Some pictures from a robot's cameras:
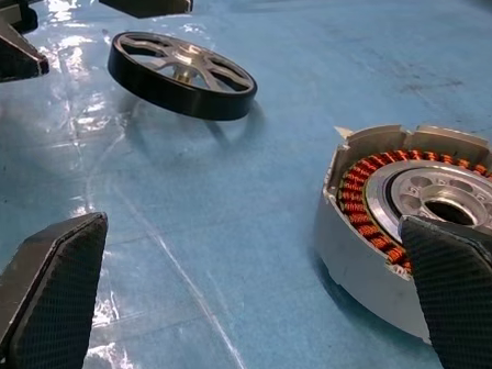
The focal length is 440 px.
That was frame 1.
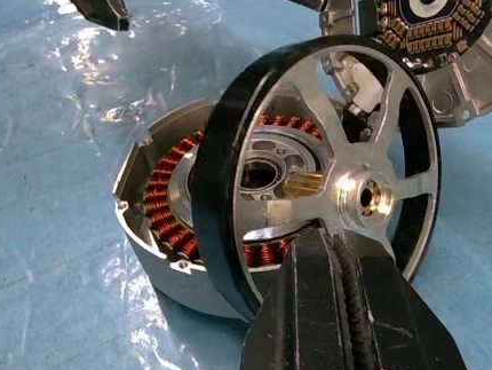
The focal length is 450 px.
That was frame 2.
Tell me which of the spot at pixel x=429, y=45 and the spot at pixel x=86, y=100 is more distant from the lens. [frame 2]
spot at pixel x=86, y=100
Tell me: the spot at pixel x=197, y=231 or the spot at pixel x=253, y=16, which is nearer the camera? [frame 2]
spot at pixel x=197, y=231
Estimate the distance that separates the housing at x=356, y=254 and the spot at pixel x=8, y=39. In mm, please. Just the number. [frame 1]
125
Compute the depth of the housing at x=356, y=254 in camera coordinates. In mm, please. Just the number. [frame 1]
145
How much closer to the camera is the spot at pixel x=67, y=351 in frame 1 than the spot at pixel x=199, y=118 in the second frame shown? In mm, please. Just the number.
97
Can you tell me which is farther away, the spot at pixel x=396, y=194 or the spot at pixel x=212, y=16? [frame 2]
spot at pixel x=212, y=16
